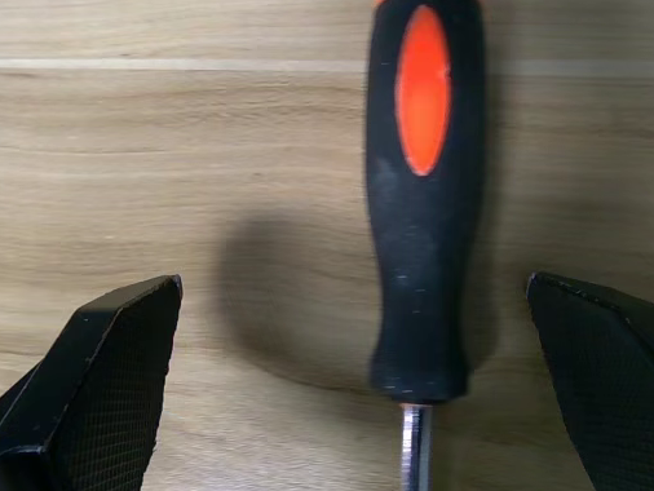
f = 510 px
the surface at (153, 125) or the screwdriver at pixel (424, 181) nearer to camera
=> The screwdriver at pixel (424, 181) is in front.
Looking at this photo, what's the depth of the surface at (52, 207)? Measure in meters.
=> 0.134 m or so.
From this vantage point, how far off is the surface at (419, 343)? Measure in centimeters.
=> Roughly 9.7 cm.
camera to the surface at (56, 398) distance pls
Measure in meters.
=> I'd say 0.059 m.
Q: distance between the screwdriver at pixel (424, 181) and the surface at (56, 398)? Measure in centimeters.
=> It comes to 7.1 cm.
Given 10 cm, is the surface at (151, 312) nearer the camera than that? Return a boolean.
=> True
